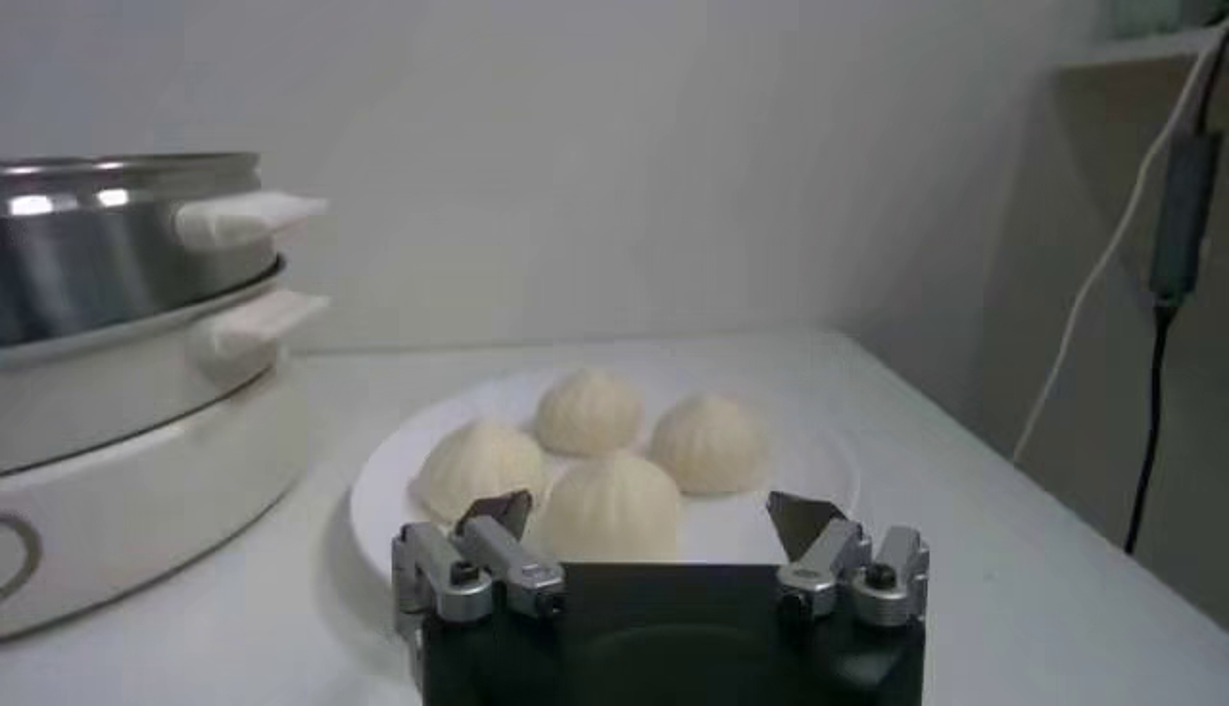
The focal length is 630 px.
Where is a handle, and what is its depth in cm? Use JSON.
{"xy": [227, 221], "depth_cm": 31.8}
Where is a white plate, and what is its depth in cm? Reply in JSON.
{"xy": [726, 526], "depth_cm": 38.2}
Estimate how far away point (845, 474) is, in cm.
41.7
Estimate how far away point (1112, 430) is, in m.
0.80
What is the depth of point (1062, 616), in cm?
32.0
